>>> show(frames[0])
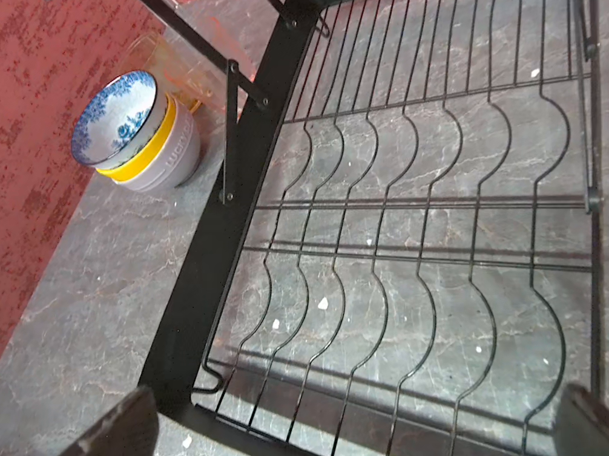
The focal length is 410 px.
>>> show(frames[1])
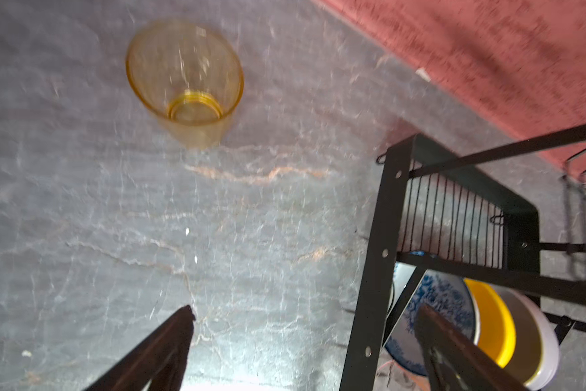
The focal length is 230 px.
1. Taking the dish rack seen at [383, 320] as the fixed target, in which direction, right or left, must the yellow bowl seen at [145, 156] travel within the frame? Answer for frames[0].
Right.
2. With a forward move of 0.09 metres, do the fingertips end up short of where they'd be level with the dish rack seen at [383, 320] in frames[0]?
Yes.
